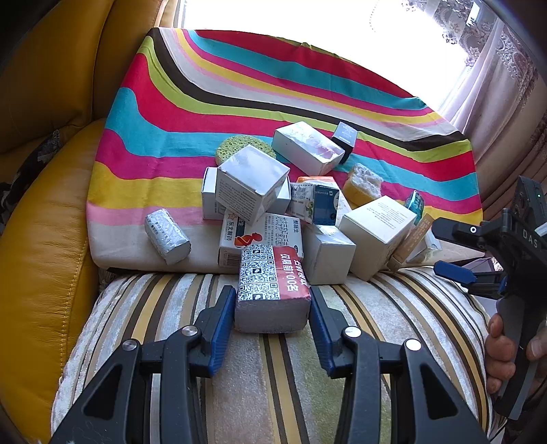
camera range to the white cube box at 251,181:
140 mm
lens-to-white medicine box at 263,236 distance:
169 mm
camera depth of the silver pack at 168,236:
162 mm
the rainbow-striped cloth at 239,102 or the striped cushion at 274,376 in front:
The striped cushion
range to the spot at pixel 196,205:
216 mm
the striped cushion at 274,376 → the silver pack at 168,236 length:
134 mm
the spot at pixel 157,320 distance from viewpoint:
114 mm
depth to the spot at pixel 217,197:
166 mm
